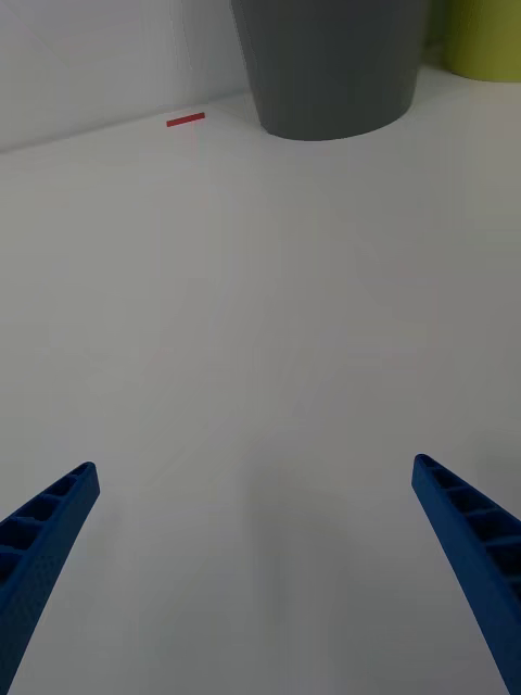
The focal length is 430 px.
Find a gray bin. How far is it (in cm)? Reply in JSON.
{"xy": [299, 68], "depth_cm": 35.7}
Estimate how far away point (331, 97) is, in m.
0.37
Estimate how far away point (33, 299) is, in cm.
30.8
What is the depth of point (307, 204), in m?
0.33
